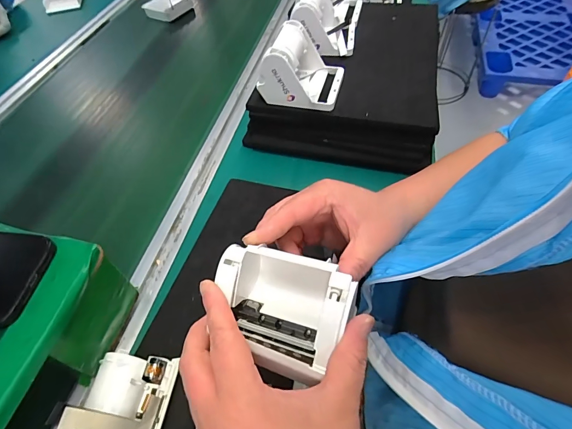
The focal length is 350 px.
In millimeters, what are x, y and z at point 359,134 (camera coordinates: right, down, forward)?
(97, -107, 473)

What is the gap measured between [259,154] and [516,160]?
1.138 ft

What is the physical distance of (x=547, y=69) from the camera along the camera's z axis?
5.554 ft

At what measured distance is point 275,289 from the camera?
0.264 meters

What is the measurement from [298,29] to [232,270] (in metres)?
0.373

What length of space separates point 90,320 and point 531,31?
7.960ft

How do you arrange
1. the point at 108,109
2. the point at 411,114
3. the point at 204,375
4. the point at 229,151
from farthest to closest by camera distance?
the point at 108,109 > the point at 229,151 > the point at 411,114 > the point at 204,375

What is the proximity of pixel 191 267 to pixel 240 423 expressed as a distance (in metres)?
0.246

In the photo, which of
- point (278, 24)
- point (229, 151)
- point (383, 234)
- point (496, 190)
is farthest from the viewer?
point (278, 24)

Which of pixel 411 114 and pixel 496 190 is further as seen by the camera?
pixel 411 114

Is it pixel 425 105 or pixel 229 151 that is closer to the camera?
pixel 425 105

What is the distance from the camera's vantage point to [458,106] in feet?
5.898

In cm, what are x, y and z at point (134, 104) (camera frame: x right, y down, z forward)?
(-31.2, -22.6, 69.4)

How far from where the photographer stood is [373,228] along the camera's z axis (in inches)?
10.64

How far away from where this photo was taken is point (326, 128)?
1.573 ft

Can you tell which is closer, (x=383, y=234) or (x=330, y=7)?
(x=383, y=234)

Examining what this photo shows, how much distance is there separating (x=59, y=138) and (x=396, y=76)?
639 mm

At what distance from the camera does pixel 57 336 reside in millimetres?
273

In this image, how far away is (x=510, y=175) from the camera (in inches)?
9.29

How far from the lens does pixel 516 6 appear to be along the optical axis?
2.058 metres

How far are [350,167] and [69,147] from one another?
1.610 feet

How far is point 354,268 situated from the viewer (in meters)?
0.252

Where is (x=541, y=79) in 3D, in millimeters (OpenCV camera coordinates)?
(1179, -628, 1683)
